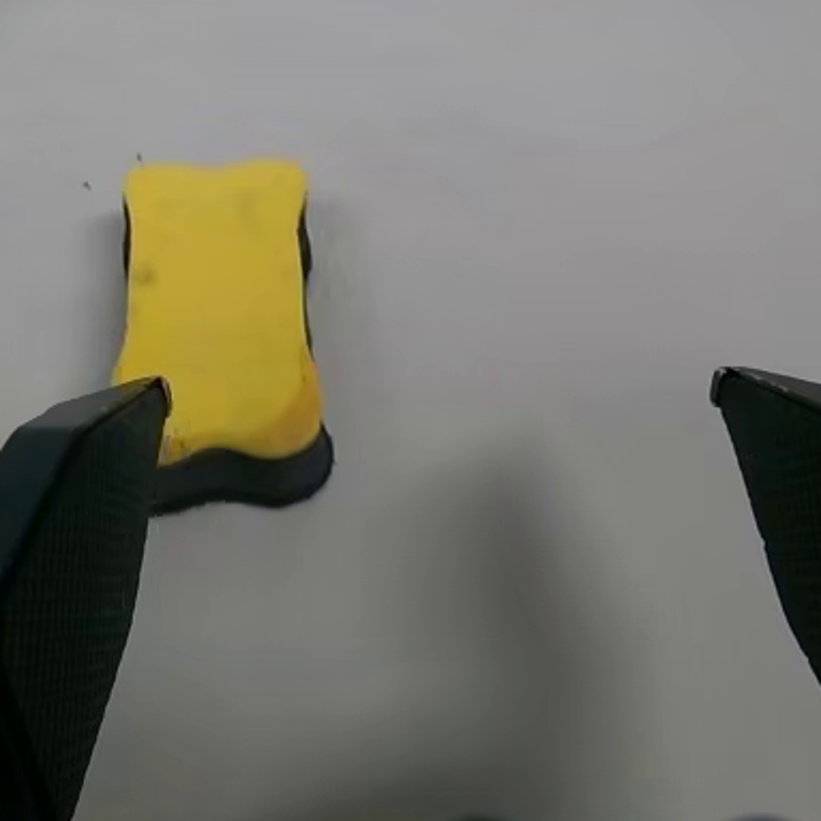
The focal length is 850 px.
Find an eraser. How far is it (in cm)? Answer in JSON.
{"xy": [217, 322], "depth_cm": 13.7}
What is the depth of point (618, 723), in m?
0.115
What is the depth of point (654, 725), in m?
0.115
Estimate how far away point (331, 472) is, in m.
0.139
